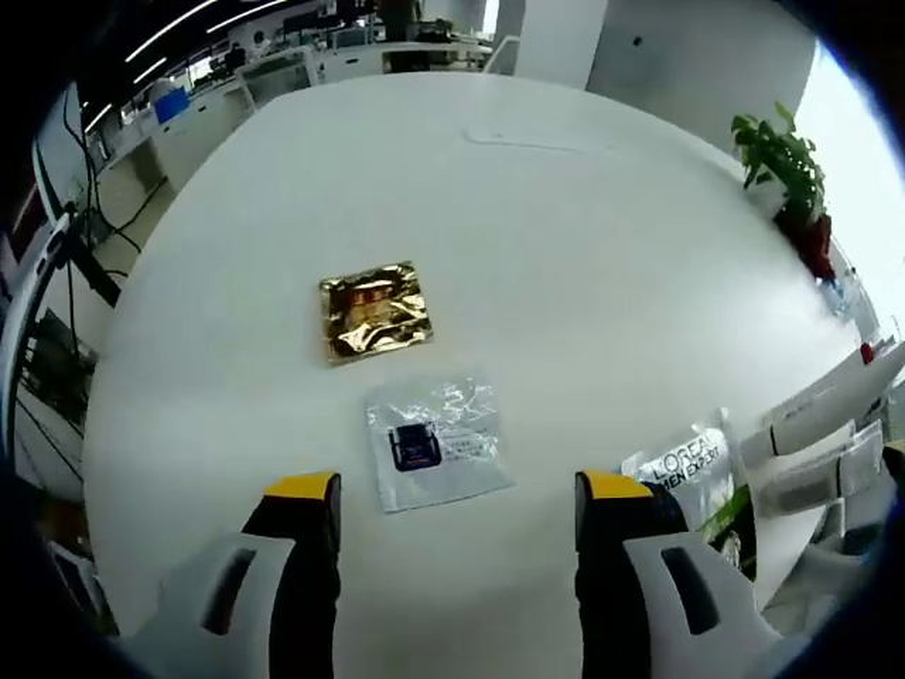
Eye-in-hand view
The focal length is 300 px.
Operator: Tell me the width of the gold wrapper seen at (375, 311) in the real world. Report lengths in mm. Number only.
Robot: 62
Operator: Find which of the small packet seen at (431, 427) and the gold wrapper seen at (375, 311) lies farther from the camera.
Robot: gold wrapper
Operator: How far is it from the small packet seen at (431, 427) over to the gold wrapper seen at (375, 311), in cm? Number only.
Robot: 7.6
